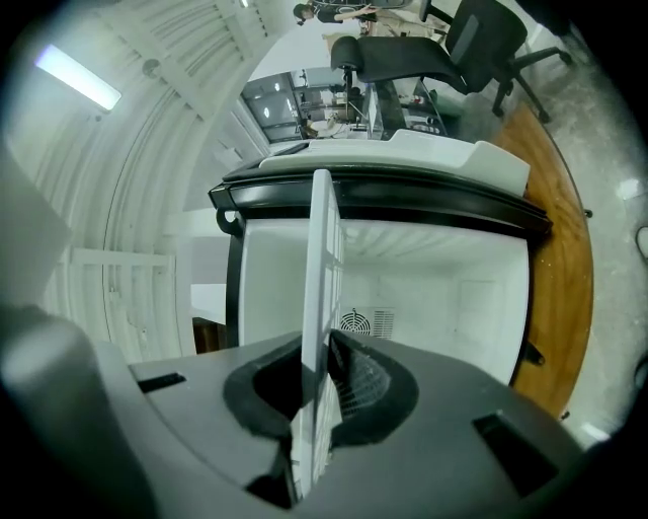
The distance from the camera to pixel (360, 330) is 35.1 centimeters.
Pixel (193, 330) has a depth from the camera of 145.6 centimeters.
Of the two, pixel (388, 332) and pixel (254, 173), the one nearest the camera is pixel (254, 173).
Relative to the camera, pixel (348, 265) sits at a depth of 37.2 centimeters.
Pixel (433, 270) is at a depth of 34.7 centimeters.
